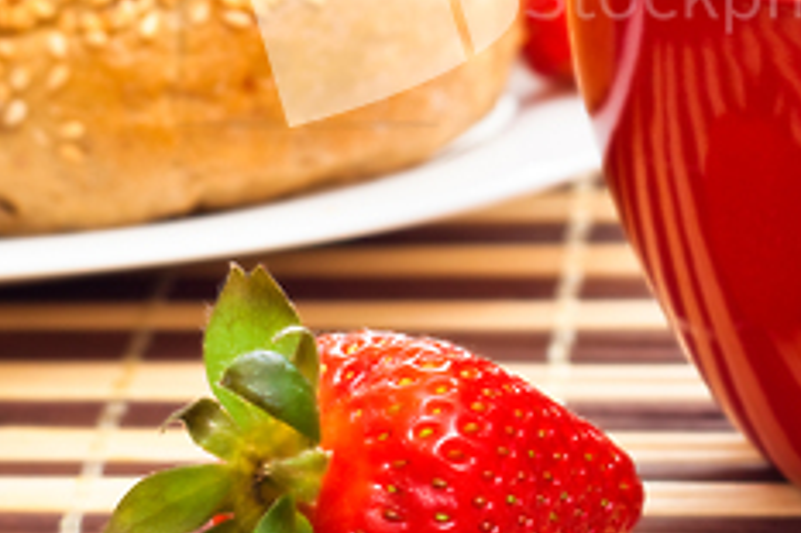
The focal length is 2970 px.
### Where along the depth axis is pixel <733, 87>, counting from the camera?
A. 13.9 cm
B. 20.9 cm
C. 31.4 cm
C. 31.4 cm

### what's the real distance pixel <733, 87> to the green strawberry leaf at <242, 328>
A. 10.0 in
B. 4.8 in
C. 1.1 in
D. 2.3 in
D. 2.3 in

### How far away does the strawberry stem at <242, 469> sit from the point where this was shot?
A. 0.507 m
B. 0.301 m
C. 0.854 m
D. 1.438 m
B. 0.301 m

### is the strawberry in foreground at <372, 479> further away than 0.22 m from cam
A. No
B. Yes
B. Yes

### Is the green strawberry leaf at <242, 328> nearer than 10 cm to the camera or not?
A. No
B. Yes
A. No

